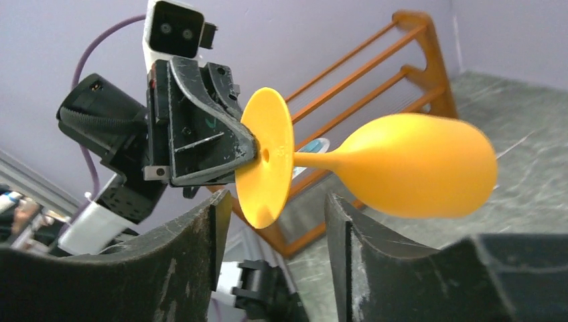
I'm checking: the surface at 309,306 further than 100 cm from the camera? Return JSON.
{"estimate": false}
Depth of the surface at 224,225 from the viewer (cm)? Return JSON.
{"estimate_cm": 14.4}
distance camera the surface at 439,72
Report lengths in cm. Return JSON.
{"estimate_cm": 54.7}
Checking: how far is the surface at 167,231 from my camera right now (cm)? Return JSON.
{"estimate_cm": 9.2}
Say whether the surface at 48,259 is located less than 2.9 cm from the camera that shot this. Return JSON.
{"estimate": false}
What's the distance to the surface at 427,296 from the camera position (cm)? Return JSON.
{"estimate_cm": 5.0}
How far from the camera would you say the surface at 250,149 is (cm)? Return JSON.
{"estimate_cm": 16.7}
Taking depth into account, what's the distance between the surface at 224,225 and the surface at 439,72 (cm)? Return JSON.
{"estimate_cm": 55.0}
